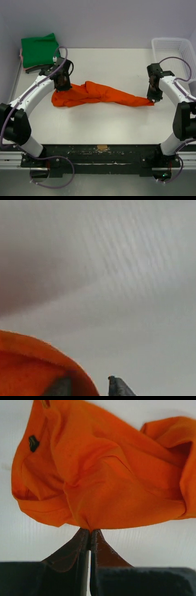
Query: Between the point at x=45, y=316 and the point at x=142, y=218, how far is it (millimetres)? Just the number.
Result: 71
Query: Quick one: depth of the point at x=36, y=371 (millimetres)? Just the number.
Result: 155
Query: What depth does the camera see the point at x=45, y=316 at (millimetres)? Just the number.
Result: 209
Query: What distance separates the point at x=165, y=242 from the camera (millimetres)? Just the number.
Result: 203
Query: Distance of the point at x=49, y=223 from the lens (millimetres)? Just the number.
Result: 188
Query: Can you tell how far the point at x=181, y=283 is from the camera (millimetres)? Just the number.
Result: 214
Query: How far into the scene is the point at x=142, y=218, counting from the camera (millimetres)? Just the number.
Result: 195
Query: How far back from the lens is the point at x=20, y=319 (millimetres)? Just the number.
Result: 207
